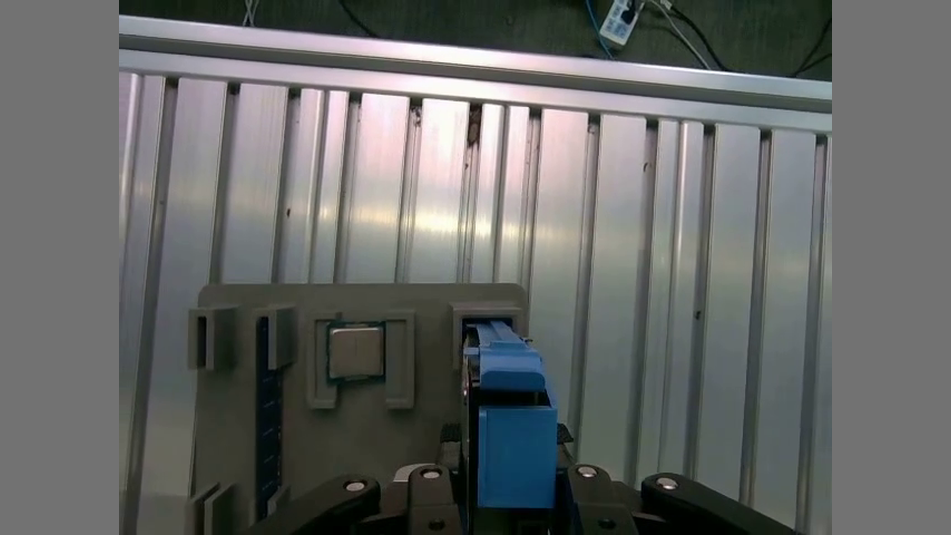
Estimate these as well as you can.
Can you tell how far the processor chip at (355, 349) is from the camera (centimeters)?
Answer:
Estimated at 26.8 centimetres.
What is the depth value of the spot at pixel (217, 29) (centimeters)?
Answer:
Roughly 28.7 centimetres from the viewpoint.
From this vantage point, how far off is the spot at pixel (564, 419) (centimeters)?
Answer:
The depth is 28.8 centimetres.
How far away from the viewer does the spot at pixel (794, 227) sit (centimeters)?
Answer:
The camera is 29.9 centimetres from the spot at pixel (794, 227).
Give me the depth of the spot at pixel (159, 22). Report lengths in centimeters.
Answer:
Roughly 28.7 centimetres.
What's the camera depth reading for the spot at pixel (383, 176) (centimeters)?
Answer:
The spot at pixel (383, 176) sits about 29.1 centimetres away.
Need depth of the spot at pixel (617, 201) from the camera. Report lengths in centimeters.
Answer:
The depth is 29.6 centimetres.
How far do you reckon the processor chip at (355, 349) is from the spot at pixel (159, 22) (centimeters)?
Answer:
That's roughly 25.0 centimetres.
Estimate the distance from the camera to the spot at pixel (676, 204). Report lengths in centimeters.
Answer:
I'd say 29.9 centimetres.
